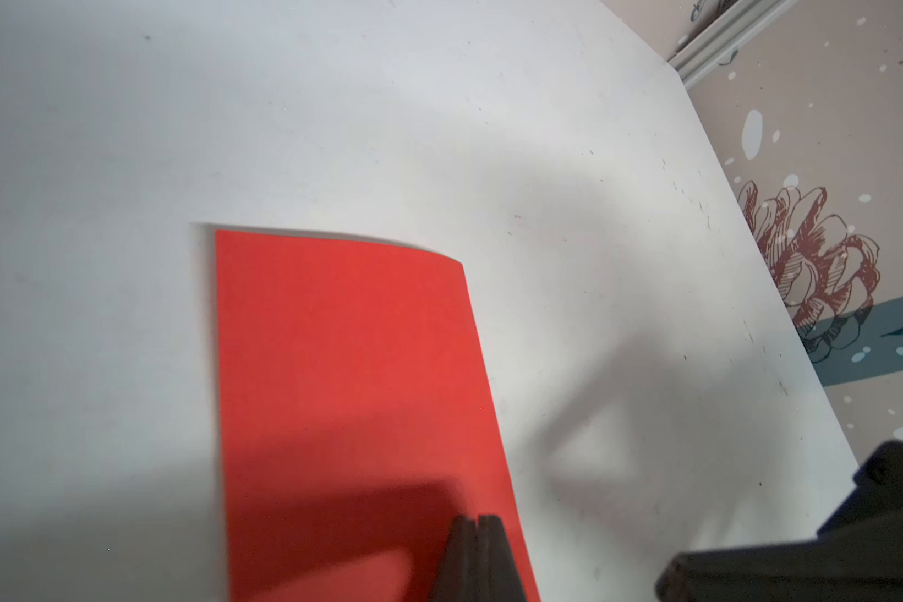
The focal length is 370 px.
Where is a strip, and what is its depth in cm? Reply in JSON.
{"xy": [347, 354], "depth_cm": 9.7}
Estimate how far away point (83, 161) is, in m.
0.076
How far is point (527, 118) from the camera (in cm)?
20.7
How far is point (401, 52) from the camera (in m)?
0.154
